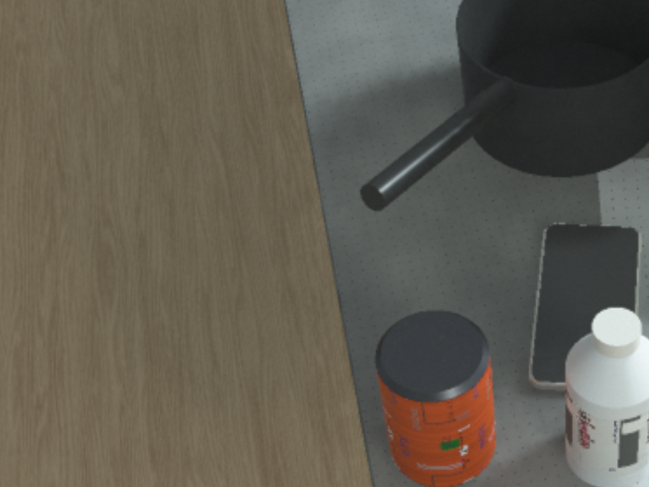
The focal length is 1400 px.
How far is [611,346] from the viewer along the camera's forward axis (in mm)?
843

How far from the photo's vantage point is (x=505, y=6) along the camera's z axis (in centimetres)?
119.4

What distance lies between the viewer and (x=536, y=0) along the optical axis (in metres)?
1.202

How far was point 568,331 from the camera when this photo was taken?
3.332 ft

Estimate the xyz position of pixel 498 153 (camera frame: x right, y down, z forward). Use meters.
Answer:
(0.142, -0.073, 1.145)

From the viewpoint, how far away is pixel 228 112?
90.93 inches

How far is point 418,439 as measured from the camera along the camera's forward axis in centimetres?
90.7

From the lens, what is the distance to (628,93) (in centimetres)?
107.6

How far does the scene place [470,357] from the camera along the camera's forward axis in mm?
886

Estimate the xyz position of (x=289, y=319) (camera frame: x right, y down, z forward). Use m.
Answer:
(-0.049, 0.108, 2.002)

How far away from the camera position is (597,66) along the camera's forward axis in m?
1.206

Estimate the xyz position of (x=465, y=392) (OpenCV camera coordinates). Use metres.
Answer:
(0.088, 0.093, 0.874)
